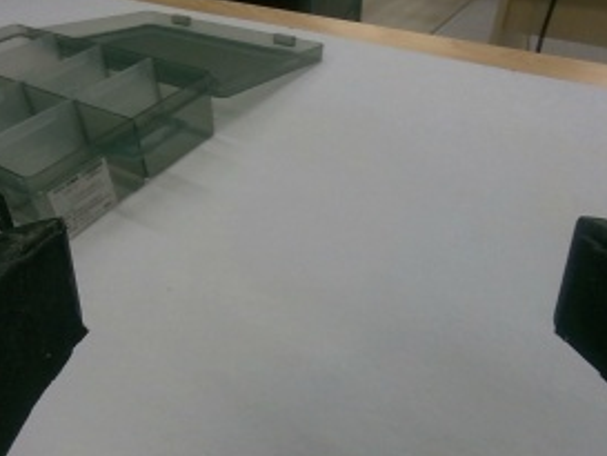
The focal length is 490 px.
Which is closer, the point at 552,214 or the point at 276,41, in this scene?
the point at 552,214

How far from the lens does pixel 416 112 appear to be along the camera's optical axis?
0.333m

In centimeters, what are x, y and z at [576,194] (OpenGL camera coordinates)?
(14.3, 1.7, -26.0)

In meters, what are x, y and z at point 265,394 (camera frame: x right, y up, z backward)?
(-0.014, -0.061, -0.174)

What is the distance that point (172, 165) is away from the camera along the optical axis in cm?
28.8

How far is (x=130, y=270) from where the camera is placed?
22.3 cm

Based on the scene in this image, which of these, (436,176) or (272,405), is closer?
(272,405)

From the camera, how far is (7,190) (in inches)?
8.60

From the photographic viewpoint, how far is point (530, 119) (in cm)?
32.2

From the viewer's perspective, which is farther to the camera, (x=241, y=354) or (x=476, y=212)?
(x=476, y=212)

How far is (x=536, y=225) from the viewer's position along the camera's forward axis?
0.796ft

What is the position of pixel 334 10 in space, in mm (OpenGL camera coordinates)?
(115, 821, -1851)

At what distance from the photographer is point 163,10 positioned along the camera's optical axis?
50.9cm

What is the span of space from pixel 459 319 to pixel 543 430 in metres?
0.051

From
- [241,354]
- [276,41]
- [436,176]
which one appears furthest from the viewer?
[276,41]

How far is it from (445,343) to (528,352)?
0.031 metres

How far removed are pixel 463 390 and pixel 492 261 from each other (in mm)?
72

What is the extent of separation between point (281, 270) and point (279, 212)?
0.042 m

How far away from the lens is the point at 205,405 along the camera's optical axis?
0.559ft

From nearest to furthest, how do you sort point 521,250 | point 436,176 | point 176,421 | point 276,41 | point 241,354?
point 176,421 < point 241,354 < point 521,250 < point 436,176 < point 276,41

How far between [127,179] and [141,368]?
0.379 ft

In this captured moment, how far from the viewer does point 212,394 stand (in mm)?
174

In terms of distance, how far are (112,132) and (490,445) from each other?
8.32 inches
